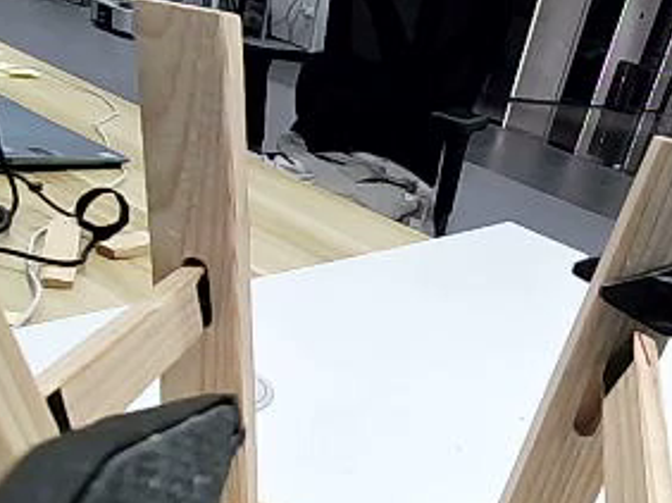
far object the spot at column 67, row 306 vs the spot at column 70, row 129: The spot at column 70, row 129
estimated depth of the spot at column 513, row 244: 94 cm
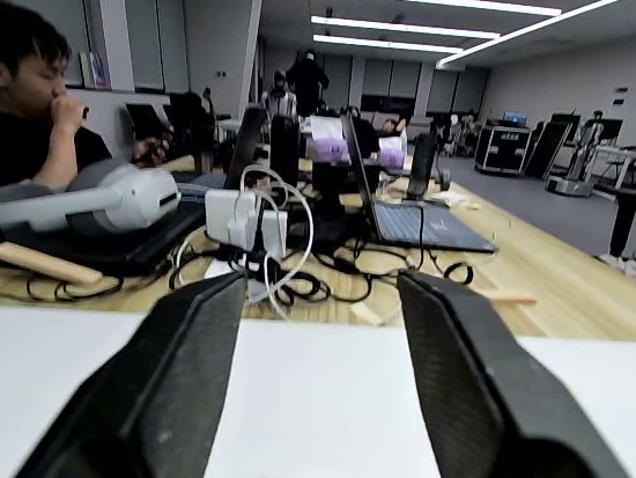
far object the spot at column 193, row 467 vs the spot at column 160, row 181: The spot at column 160, row 181
estimated depth of the spot at column 331, row 247: 63 cm
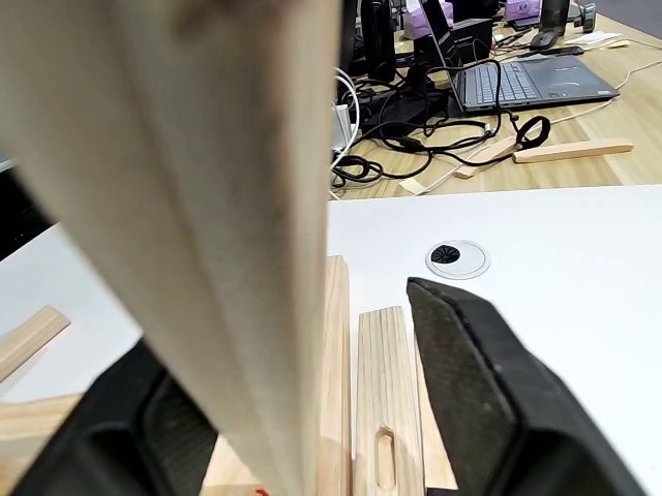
far object the spot at column 592, row 112 vs the spot at column 35, row 351: The spot at column 592, row 112
estimated depth of the spot at column 122, row 179: 4 cm
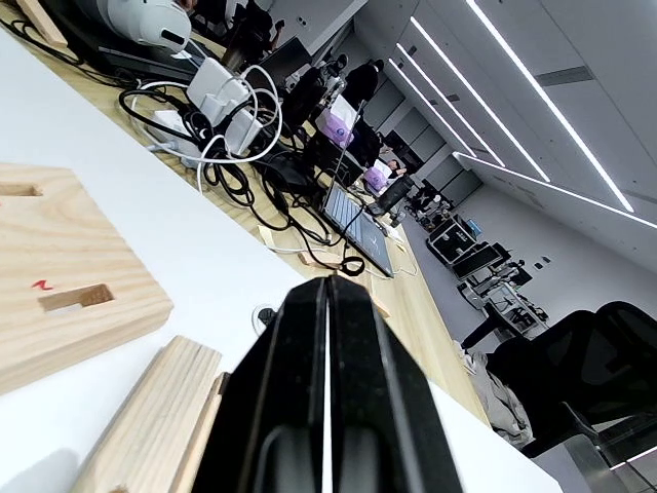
far object the spot at column 620, row 376 vs the spot at column 44, row 118: The spot at column 620, row 376
estimated depth of the spot at column 37, row 248: 18 cm
